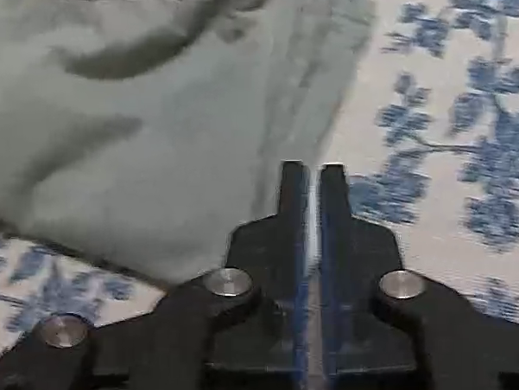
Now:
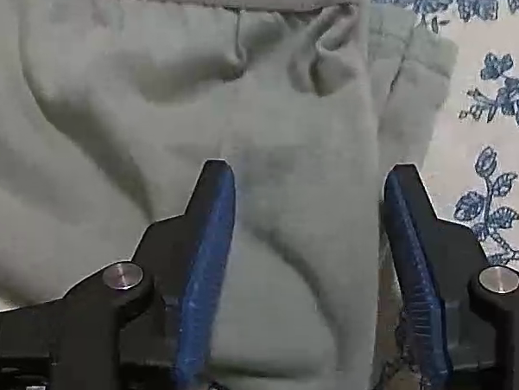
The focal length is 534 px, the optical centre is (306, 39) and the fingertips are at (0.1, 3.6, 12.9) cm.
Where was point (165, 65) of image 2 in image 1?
[132, 45]
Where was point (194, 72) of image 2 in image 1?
[153, 46]
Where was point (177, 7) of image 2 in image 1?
[135, 0]
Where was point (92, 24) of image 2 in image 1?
[79, 25]
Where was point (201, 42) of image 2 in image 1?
[156, 24]
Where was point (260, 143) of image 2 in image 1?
[203, 91]
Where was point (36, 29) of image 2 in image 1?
[39, 35]
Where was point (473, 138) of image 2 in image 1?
[392, 66]
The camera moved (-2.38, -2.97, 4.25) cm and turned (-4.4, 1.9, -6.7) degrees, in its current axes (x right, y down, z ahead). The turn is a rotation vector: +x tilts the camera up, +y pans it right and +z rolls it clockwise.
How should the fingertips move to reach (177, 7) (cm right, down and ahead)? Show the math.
Same point in image 1: (135, 0)
Lens distortion: small
Corrected for the turn = (135, 0) rotated by (4.4, -1.9, 6.7) degrees = (122, -63)
Shift in y = -63 − 7 = -70 px
Pixels from centre = -63 − 39 = -102 px
Depth = (focal length × move down − pixels from centre × move ahead) ÷ shift = (534 × (-2.97) − (-102) × 4.25) ÷ (-70) = (-1585.98 − (-433.5)) ÷ (-70) = -1152.48 ÷ (-70) = 16.5 cm
Right of the camera = (x − centre x) × depth ÷ focal length = (177 − 306) × 16.5 ÷ 534 = -4.0 cm
Down from the camera = (y − centre y) × depth ÷ focal length = (7 − 39) × 16.5 ÷ 534 = -1.0 cm
From the fingertips = (right, down, depth) − fingertips = (-4.0, -1.0, 16.5) − (0.1, 3.6, 12.9) = (-4.1, -4.6, 3.6) cm
Between the fingers? no
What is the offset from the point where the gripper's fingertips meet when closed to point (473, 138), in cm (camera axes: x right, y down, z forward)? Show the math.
Same point in image 1: (392, 66)
Lens distortion: small
Corrected for the turn = (392, 66) rotated by (4.4, -1.9, 6.7) degrees = (373, 34)
Shift in y = 34 − 138 = -104 px
Pixels from centre = 34 − 39 = -5 px
Depth = (focal length × move down − pixels from centre × move ahead) ÷ shift = (534 × (-2.97) − (-5) × 4.25) ÷ (-104) = (-1585.98 − (-21.25)) ÷ (-104) = -1564.73 ÷ (-104) = 15.0 cm
Right of the camera ≈ 5.0 cm
Down from the camera ≈ 3.0 cm
From the fingertips = (right, down, depth) − fingertips = (5.0, 3.0, 15.0) − (0.1, 3.6, 12.9) = (4.9, -0.6, 2.1) cm
Between the fingers? no
